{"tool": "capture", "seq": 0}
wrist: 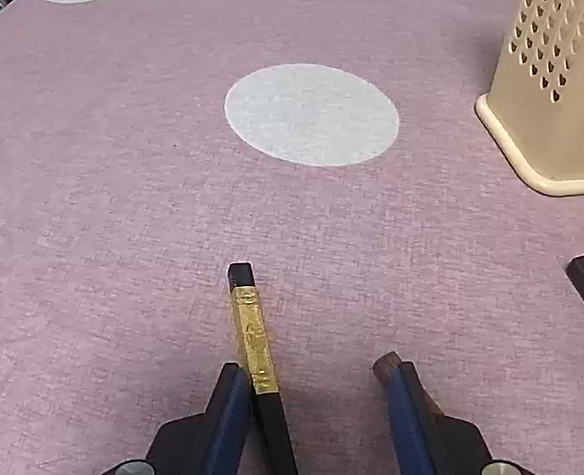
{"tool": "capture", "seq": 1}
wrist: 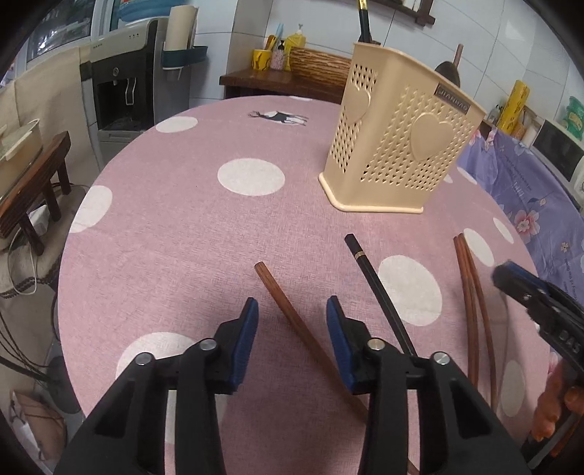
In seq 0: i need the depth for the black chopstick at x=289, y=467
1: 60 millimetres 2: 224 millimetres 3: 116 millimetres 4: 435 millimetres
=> 3
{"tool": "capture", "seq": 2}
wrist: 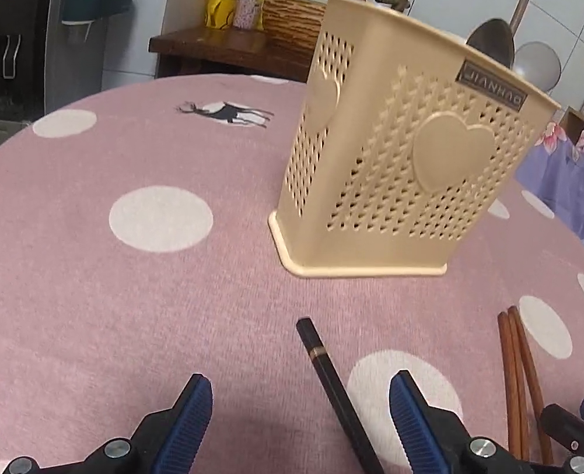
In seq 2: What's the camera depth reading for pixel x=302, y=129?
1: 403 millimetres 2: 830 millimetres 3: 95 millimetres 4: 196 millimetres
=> 4
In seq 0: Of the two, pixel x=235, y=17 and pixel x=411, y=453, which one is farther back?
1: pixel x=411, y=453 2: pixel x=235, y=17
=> 2
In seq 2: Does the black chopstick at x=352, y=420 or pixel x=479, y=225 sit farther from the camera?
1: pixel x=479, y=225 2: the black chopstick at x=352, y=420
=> 1
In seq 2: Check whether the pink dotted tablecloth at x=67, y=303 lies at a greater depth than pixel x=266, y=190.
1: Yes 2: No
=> 2
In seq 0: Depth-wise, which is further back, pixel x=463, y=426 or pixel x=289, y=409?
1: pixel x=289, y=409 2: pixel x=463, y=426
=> 1
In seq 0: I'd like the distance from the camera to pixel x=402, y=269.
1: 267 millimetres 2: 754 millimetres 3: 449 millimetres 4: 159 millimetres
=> 4
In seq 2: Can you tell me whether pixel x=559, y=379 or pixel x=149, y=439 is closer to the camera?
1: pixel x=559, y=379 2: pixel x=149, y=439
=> 2
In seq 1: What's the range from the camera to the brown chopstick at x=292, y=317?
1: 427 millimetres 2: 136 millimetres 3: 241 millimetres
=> 2
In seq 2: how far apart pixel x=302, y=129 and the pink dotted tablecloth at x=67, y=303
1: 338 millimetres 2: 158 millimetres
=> 2
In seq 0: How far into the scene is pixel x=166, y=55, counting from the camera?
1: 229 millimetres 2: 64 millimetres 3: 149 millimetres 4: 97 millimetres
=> 1
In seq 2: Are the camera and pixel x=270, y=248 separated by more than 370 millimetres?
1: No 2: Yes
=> 1
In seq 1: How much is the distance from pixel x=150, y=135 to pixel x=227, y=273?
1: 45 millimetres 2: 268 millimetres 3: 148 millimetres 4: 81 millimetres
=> 2
